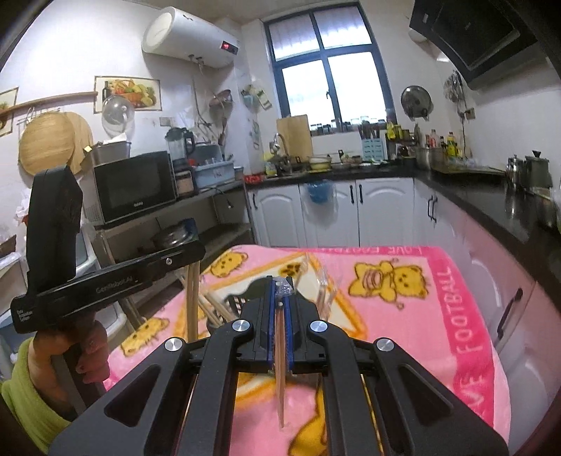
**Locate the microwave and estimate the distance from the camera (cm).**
x=135, y=185, 81.2 centimeters

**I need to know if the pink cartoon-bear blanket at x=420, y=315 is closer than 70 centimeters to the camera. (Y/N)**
Y

